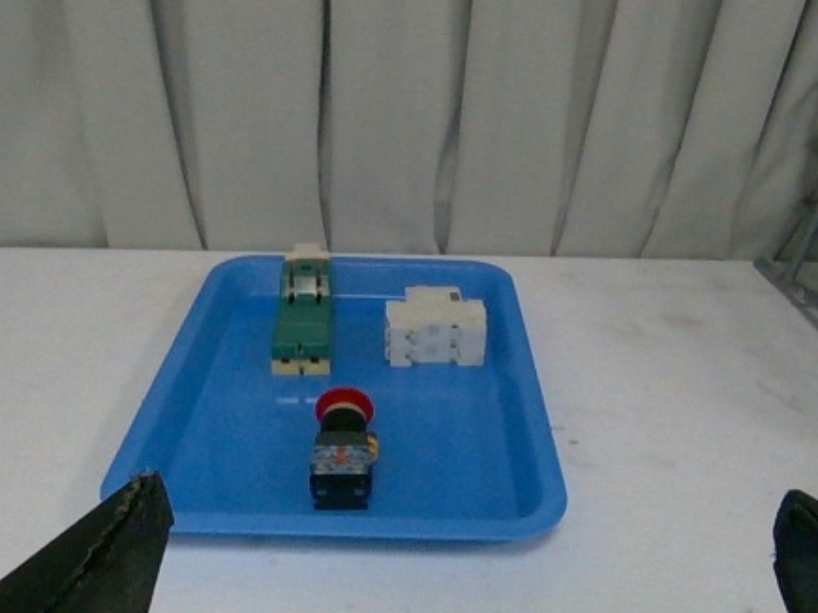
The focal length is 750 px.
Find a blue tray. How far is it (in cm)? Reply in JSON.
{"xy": [227, 428], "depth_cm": 52.3}
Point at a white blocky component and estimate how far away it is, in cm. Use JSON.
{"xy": [439, 325], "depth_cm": 57.6}
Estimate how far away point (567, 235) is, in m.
0.736
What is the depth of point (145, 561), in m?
0.092
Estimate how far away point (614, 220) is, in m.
0.725
